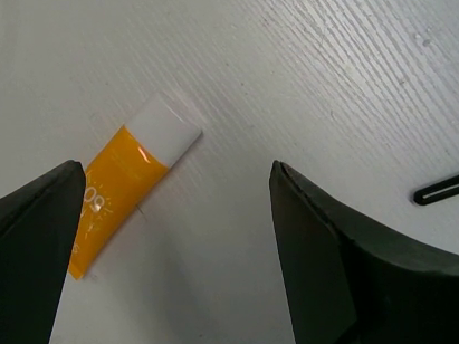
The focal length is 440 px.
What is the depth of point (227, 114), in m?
0.241
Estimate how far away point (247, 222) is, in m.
0.239
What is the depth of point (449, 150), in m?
0.215
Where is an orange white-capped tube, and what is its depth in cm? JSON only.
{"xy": [153, 140], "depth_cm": 23.3}
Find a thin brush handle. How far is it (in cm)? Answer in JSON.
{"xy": [433, 190], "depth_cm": 21.0}
